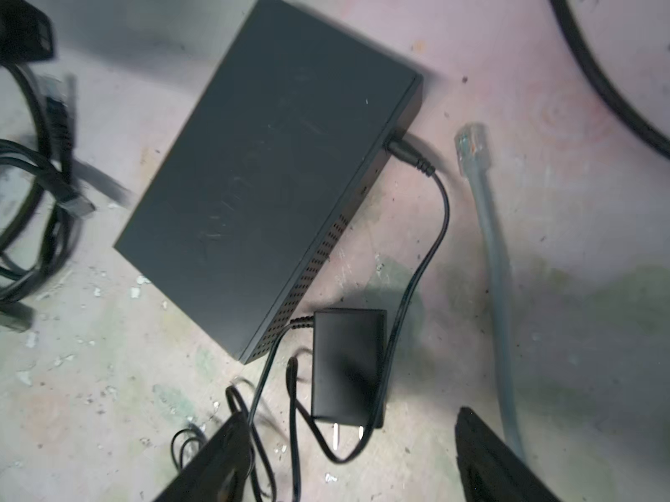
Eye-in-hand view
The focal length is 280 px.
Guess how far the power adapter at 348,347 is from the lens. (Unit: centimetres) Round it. 13 cm.
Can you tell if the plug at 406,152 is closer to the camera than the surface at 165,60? Yes.
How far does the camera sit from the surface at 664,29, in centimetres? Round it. 14 cm.
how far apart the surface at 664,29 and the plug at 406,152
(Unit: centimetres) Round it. 14 cm.
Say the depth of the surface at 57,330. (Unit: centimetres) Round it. 21 cm.
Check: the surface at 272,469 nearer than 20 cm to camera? Yes.
